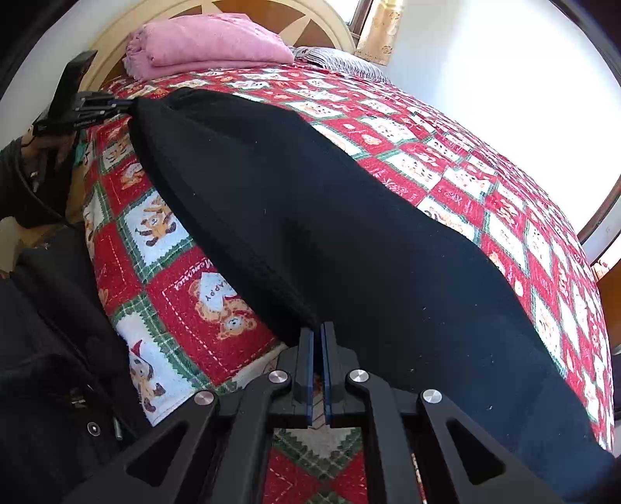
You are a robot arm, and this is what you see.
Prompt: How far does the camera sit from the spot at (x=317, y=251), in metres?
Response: Looks like 0.150 m.

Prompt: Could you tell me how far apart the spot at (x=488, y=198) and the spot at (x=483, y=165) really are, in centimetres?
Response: It's about 24.8 cm.

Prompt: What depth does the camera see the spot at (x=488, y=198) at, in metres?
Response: That's 0.330 m.

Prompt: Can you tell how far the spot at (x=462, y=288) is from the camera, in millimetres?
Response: About 156 mm.

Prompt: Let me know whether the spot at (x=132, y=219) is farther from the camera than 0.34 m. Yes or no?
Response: no

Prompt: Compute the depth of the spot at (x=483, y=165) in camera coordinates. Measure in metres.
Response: About 0.472 m from the camera.

